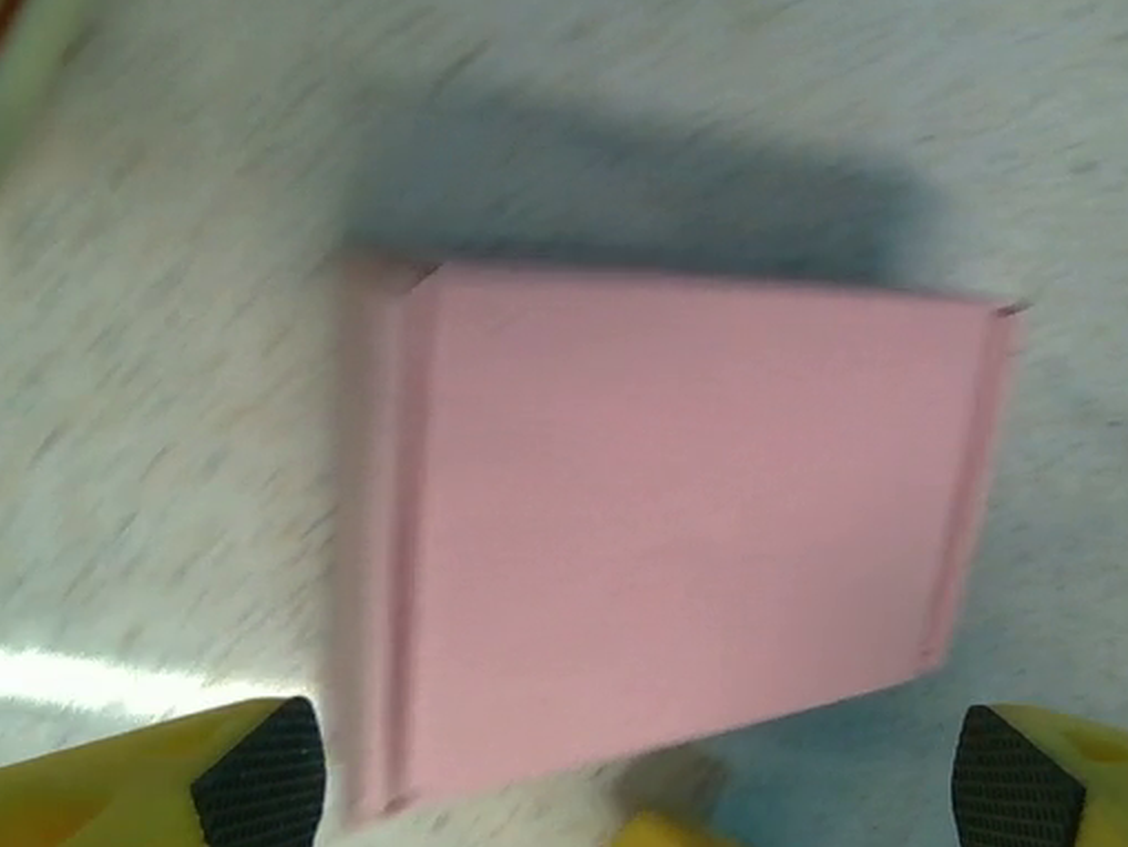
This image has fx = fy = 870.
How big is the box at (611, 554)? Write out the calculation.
Physical size ≈ 16.0 cm
Edge pixels: (335, 530), (964, 586)
Size in pixels = √((964 − 335)² + (586 − 530)²) = 631 px
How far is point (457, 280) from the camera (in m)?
0.14
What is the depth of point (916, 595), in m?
0.22
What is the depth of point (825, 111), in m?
0.22
